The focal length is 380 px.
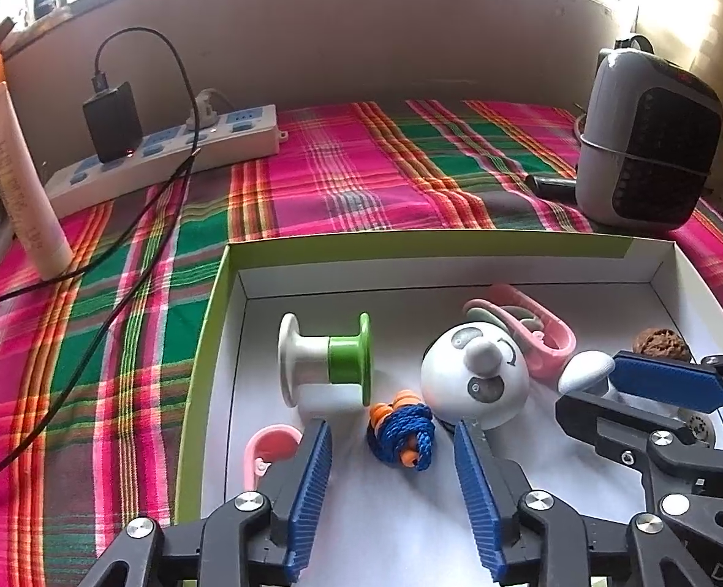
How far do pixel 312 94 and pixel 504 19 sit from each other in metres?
0.288

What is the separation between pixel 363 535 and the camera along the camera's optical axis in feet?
0.349

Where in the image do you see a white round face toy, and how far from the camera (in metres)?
(475,374), 0.126 metres

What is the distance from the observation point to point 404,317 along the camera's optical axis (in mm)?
171

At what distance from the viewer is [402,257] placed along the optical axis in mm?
168

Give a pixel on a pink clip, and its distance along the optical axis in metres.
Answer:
[527, 331], 0.142 metres

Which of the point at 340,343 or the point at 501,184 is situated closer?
the point at 340,343

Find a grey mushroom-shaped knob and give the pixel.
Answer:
[586, 367]

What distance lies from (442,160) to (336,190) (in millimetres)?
98

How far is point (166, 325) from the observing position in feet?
0.567

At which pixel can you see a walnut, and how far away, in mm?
(662,343), 127 mm

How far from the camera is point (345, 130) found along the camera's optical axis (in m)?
0.339

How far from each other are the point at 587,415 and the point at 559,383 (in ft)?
0.077

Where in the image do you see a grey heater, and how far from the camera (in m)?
(647, 153), 0.179 m

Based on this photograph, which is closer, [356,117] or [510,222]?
[510,222]

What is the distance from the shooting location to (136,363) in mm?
156

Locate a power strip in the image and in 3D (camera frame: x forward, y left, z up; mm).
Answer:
(166, 162), at (277, 166, 114)

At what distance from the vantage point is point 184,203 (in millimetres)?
255

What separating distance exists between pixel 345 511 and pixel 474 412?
57 millimetres

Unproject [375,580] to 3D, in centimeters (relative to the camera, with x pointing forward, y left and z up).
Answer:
(9.5, -0.3, -9.1)

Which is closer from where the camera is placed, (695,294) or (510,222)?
(695,294)

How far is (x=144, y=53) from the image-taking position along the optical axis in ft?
1.075

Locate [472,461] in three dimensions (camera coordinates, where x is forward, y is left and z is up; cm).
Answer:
(9.0, -2.9, -4.5)
